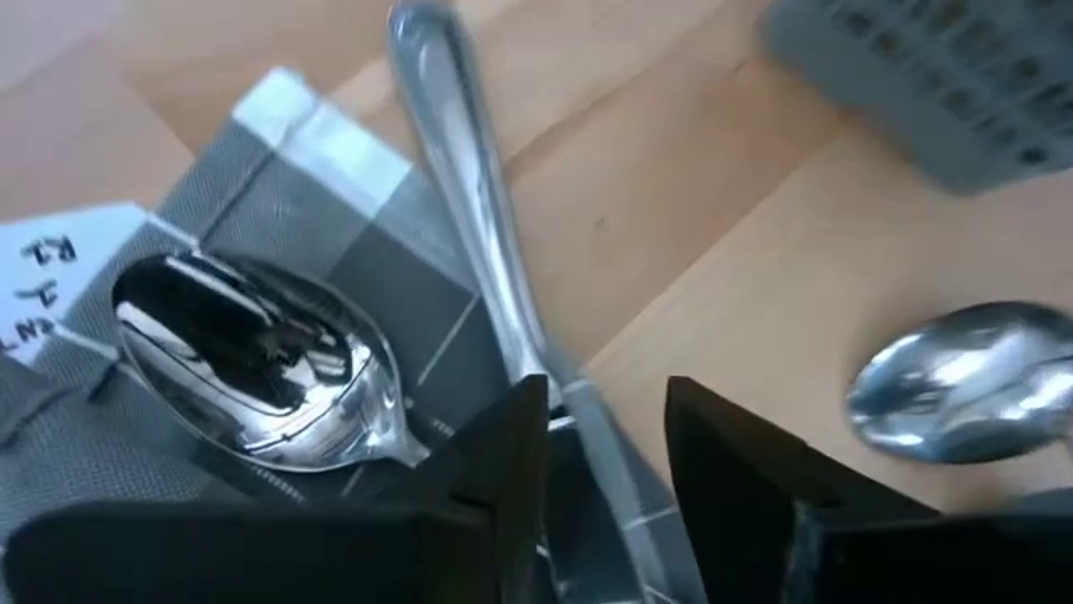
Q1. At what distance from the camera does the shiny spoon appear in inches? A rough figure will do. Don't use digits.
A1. four inches

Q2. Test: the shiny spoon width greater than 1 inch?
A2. yes

